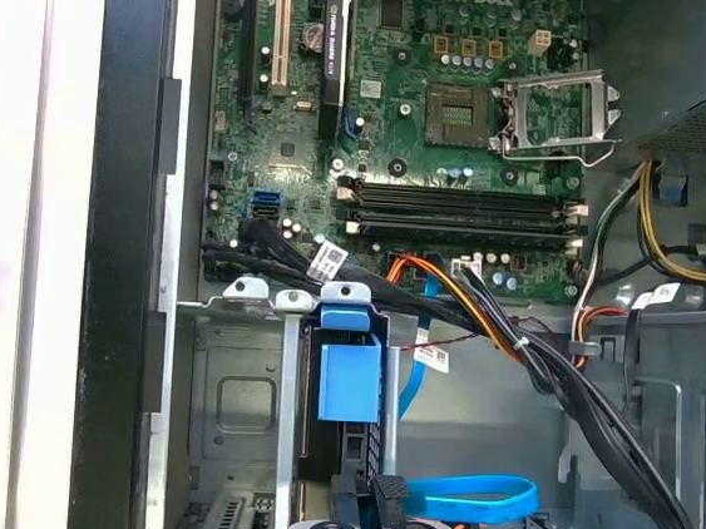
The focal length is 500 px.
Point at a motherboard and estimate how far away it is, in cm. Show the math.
Position in the image: (359, 118)
Endpoints: (211, 151), (571, 151)
Size in the image = 571 - 211 = 360 px
Physical size ≈ 23.1 cm
Depth = focal length * physical size / size in the image = 500 * 23.1 / 360 = 32.1 cm
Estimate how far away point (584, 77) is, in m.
0.312
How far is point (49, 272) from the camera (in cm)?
31.9
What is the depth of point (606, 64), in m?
0.321
